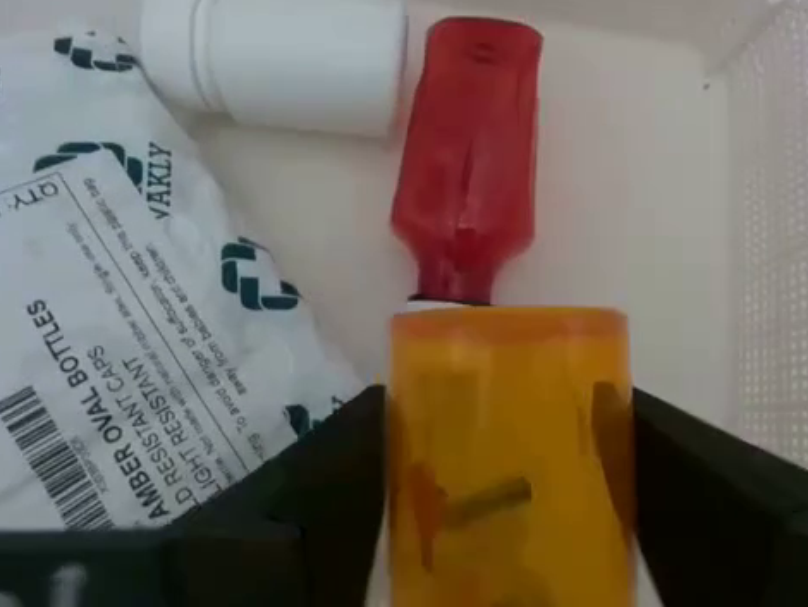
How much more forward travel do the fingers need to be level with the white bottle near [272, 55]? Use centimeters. 6.8 centimeters
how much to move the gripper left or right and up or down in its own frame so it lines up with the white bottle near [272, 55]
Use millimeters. Left 56 millimeters / up 67 millimeters
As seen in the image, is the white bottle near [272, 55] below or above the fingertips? Above
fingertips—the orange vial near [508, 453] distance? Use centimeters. 2.9 centimeters
